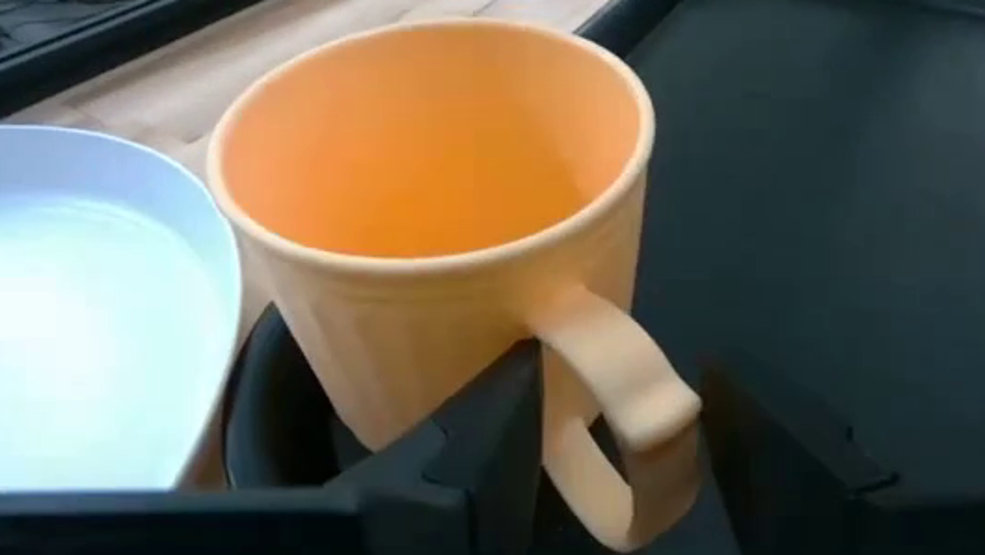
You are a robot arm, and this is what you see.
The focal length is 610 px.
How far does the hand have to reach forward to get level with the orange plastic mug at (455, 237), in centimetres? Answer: 7.2 centimetres
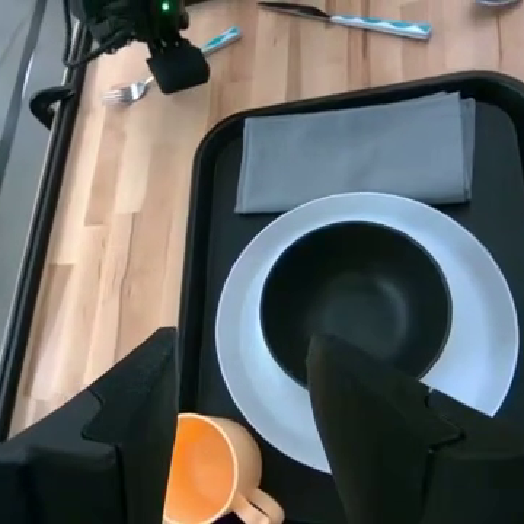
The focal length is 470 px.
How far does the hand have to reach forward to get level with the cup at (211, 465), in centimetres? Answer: 24.7 centimetres
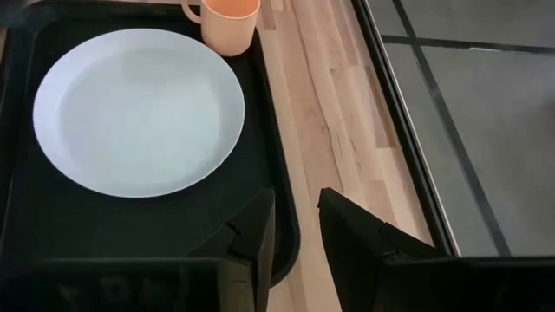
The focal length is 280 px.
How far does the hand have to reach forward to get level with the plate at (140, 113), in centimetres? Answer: 29.1 centimetres
